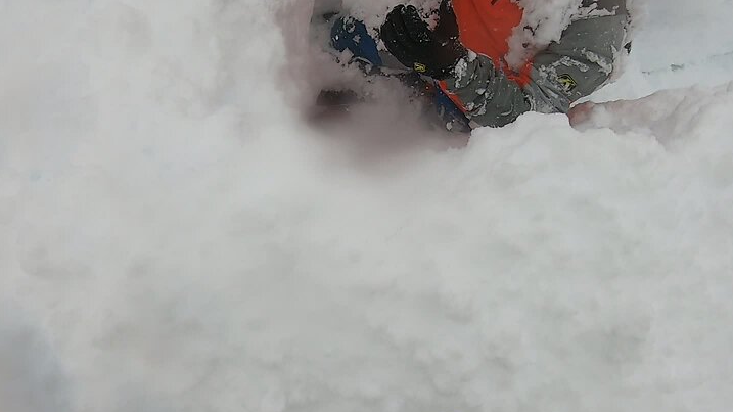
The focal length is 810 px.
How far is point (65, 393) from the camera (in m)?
1.435
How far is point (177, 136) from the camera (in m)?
1.485
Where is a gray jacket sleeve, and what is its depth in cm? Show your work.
Location: (550, 65)
Opposite edges: (466, 113), (628, 17)
Size in pixels = √((628 − 466)² + (113 − 17)²) = 188 px
Physical size ≈ 41.7 cm
Depth = focal length × physical size ÷ size in pixels = 810 × 41.7 ÷ 188 = 179.7 cm
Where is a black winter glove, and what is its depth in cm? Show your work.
Location: (423, 40)
Opposite edges: (382, 24), (461, 57)
Size in pixels = √((461 − 382)² + (57 − 24)²) = 86 px
Physical size ≈ 19.8 cm
Depth = focal length × physical size ÷ size in pixels = 810 × 19.8 ÷ 86 = 186.5 cm
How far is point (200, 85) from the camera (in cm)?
151.4
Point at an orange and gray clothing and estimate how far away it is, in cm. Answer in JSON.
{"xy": [504, 16], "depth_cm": 185.6}
